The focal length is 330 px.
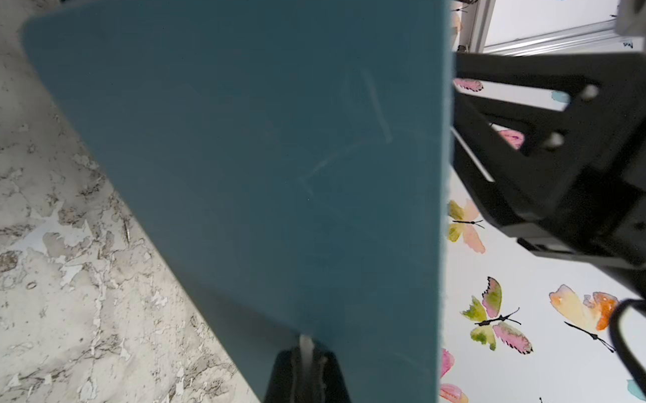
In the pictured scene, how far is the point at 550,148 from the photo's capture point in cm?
12.1

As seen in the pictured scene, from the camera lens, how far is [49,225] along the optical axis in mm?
184

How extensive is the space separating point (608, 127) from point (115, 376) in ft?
0.952

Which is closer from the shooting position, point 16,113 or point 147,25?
point 147,25

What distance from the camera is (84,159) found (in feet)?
0.676

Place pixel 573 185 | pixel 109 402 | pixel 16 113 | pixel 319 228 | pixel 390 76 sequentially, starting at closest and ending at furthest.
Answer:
1. pixel 390 76
2. pixel 319 228
3. pixel 573 185
4. pixel 16 113
5. pixel 109 402

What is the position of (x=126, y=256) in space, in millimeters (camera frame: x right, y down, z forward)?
(-143, 37, 237)

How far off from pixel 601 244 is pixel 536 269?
2.317ft

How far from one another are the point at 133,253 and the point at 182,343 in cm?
9.5

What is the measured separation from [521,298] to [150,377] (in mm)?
709

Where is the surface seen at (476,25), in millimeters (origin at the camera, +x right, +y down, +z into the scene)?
(341, -372, 752)

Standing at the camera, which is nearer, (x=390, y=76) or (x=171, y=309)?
(x=390, y=76)

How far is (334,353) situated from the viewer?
10.1 cm

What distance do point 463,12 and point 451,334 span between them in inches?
25.60

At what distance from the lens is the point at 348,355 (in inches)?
3.91

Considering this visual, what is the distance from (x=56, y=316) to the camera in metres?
0.187

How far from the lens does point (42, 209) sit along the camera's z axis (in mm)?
181

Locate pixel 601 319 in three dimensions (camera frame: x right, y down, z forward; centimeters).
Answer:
(51.7, 20.4, 67.7)

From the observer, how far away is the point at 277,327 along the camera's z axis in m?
0.105

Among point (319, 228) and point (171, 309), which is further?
point (171, 309)

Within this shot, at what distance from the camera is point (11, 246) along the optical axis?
16.5cm

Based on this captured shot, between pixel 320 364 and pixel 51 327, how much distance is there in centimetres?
18.3

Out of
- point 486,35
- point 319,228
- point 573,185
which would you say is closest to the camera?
point 319,228
